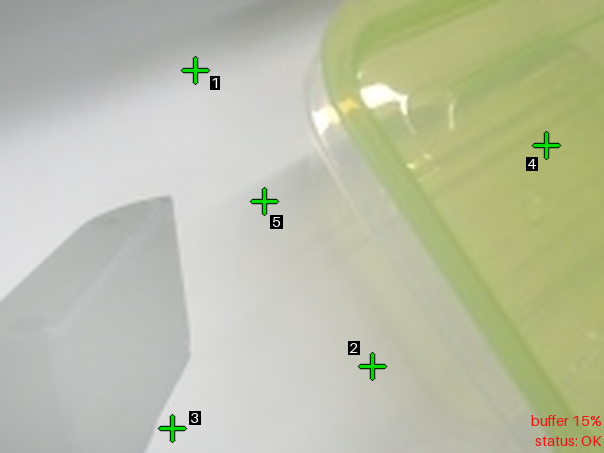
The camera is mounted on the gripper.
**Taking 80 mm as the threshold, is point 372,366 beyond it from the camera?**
Yep

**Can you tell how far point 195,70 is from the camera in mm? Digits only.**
179

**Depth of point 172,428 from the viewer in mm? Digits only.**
144

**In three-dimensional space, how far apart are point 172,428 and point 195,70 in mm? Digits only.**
86

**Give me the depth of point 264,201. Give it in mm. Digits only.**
172

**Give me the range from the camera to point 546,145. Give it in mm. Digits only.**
201

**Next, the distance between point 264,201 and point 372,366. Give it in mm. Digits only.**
47

